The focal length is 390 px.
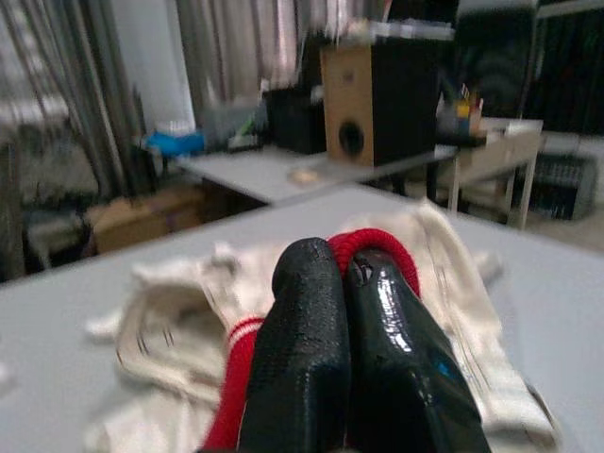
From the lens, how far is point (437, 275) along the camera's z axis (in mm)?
472

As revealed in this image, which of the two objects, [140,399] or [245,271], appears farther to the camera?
[245,271]

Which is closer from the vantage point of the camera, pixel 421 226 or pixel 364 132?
pixel 421 226

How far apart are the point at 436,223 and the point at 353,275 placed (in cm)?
45.3

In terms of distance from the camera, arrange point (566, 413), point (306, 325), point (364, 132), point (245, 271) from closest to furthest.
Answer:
point (306, 325) → point (566, 413) → point (245, 271) → point (364, 132)

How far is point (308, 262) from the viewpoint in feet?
0.262

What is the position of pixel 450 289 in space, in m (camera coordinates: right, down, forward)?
(0.171, 0.075, 0.455)

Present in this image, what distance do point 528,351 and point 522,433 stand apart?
13.1cm

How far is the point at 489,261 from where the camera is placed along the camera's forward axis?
0.575 m

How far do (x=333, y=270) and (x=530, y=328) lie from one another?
0.464 m

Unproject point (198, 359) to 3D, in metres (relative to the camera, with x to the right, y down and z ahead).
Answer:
(-0.109, 0.136, 0.392)

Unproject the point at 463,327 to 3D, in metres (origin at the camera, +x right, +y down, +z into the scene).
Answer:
(0.171, 0.111, 0.418)

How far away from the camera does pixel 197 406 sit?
0.348 meters

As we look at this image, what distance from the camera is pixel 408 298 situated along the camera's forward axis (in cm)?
6.9

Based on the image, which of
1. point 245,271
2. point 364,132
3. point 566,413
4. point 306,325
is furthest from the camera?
point 364,132

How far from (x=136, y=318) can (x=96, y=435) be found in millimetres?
112

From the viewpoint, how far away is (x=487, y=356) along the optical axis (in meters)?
0.383

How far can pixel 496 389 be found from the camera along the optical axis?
342 mm

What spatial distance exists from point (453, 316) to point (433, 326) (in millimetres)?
399

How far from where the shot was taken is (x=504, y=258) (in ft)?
1.978

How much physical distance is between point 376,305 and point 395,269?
1.4cm

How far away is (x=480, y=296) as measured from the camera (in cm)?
43.6

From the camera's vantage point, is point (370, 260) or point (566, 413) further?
point (566, 413)
